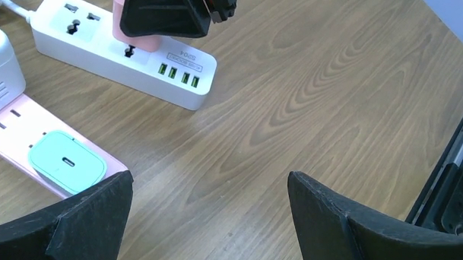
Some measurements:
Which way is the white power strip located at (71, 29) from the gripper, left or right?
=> left
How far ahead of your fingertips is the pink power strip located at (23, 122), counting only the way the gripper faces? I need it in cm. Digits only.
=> 6.5
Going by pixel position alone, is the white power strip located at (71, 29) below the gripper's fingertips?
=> no
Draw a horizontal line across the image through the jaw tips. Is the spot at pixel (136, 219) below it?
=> yes
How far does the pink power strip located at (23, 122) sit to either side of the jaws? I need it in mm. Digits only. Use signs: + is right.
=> -138
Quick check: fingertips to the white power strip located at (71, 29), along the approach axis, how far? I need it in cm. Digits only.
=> 15.0
